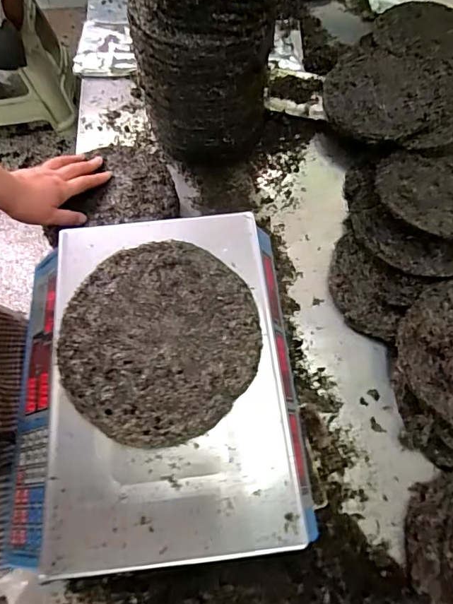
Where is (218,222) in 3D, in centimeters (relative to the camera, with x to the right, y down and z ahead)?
(-0.9, -9.5, 51.0)

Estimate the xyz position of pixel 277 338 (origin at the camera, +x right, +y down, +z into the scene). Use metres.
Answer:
(0.056, 0.036, 0.503)

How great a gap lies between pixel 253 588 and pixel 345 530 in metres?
0.127

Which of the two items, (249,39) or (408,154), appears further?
(408,154)

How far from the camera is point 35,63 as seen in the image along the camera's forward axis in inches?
52.75

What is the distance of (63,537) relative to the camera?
414mm

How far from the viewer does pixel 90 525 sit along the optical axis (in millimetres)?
416

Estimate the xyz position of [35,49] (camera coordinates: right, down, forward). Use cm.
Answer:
(-62.3, -82.3, 132.0)

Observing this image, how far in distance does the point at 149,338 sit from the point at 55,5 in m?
2.014

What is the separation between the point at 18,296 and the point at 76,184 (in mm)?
906

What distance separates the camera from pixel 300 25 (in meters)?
0.871

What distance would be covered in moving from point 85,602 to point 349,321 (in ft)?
1.557

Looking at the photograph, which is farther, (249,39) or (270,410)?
(249,39)

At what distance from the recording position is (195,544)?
1.359 ft

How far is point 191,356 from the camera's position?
44.8cm

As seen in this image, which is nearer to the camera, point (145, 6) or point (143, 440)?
point (143, 440)

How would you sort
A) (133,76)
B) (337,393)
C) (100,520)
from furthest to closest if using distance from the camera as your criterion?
(133,76)
(337,393)
(100,520)

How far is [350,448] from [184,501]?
0.277m

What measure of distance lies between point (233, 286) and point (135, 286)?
4.12 inches

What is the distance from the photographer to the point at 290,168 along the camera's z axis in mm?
766

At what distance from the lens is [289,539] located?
1.362 ft

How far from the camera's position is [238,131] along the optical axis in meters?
0.695

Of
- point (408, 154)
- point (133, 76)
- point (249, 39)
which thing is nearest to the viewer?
point (249, 39)
